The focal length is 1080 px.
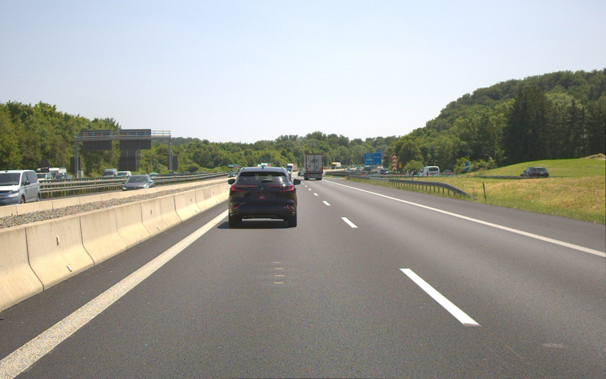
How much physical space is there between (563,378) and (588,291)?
591 centimetres

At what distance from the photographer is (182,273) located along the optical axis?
15801mm

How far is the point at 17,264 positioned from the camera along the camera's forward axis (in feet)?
40.8

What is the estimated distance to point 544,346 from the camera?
367 inches

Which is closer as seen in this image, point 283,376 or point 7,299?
point 283,376

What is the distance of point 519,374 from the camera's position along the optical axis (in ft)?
26.6

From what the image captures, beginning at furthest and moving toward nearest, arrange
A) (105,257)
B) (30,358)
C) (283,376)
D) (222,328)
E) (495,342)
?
(105,257), (222,328), (495,342), (30,358), (283,376)

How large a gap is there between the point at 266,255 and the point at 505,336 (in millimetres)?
9127

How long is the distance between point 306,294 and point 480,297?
6.93ft

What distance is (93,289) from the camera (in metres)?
13.4

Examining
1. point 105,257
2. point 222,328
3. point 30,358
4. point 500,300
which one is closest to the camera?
point 30,358

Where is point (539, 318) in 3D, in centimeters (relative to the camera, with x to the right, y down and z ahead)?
(246, 136, 1113)

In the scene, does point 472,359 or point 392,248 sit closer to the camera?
point 472,359

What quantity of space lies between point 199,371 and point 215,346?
45.6 inches

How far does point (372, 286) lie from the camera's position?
46.6 ft

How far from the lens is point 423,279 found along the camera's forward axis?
14911 mm

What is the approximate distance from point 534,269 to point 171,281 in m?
5.72

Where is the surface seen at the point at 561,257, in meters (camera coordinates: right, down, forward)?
(4.50, 1.23, 18.69)

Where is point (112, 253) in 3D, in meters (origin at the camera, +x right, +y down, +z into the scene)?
(-3.13, 1.12, 17.98)

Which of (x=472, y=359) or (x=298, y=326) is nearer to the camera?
(x=472, y=359)

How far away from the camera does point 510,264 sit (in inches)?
681

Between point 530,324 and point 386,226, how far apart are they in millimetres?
17484

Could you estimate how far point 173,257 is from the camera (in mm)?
18571
